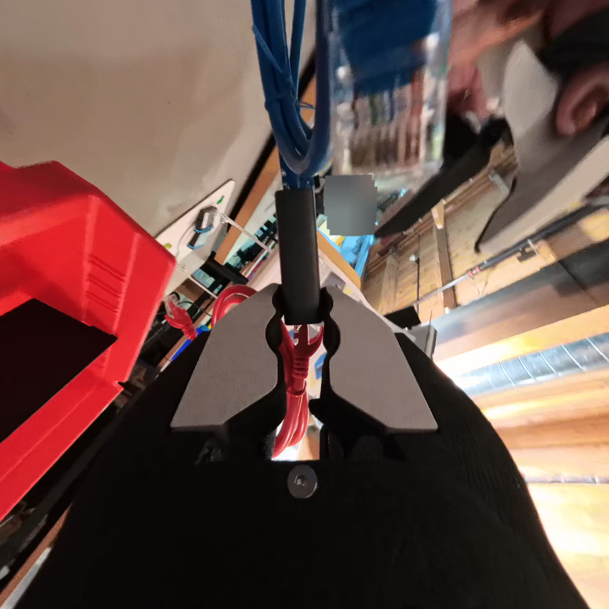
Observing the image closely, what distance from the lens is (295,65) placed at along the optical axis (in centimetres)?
11.1

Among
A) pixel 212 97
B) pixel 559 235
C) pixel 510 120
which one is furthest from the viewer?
pixel 559 235

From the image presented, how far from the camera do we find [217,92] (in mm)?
269

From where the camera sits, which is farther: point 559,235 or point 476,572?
point 559,235

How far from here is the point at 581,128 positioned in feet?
0.314

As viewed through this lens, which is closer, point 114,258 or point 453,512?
point 453,512

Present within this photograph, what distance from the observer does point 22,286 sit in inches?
8.38

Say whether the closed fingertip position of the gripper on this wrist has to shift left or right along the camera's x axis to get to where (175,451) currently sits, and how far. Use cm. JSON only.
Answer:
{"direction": "left", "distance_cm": 2.9}

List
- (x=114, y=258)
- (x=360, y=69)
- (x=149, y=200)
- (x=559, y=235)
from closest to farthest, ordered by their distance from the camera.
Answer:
1. (x=360, y=69)
2. (x=114, y=258)
3. (x=149, y=200)
4. (x=559, y=235)

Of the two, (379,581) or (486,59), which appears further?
(486,59)

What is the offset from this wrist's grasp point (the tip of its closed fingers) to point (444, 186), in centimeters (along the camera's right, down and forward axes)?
(9.7, -7.3, 3.2)

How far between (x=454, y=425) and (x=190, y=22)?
0.290 metres

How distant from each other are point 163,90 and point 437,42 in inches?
9.02

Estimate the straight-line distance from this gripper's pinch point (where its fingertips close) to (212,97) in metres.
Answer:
0.260

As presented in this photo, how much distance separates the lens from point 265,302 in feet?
0.365

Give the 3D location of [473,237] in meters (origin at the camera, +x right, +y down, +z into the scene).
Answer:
(2.986, -1.189, 4.509)

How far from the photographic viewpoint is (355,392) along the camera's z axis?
72mm

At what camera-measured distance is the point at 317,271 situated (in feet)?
0.376

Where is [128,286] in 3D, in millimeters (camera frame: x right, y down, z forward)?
(-130, -13, 189)

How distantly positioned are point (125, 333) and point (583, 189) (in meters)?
0.314

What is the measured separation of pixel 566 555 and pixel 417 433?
107.58 inches

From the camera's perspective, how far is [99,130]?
0.596 feet

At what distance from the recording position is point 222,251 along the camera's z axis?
76.2 centimetres

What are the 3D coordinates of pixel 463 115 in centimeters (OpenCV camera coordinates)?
(10.0, -11.8, 16.0)

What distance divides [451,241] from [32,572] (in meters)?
6.145

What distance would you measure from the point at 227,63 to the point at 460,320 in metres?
2.542

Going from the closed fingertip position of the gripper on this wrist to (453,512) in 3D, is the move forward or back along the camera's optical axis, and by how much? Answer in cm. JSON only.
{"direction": "back", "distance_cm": 9.9}
